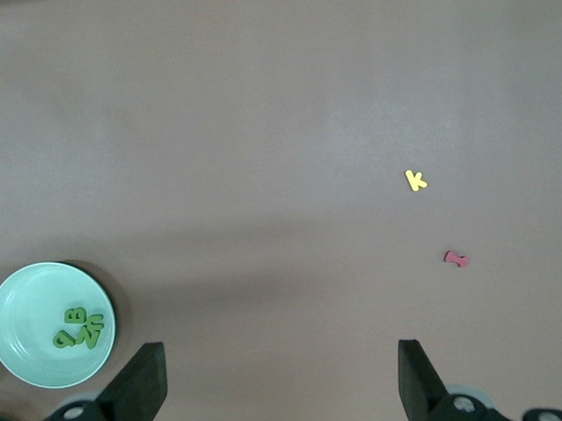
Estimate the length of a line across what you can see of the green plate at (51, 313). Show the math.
Actual size ~ 19.9 cm
Edge pixels: (51, 263), (51, 387)
Size in pixels = 387 - 263 = 124 px
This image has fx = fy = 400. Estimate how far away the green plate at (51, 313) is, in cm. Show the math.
Distance = focal length * actual size / size in pixels = 400 * 19.9 / 124 = 64.2 cm
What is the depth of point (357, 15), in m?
0.589
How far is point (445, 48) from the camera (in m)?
0.588
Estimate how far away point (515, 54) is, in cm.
58.5
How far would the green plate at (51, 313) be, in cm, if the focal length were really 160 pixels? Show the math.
Distance = focal length * actual size / size in pixels = 160 * 19.9 / 124 = 25.7 cm
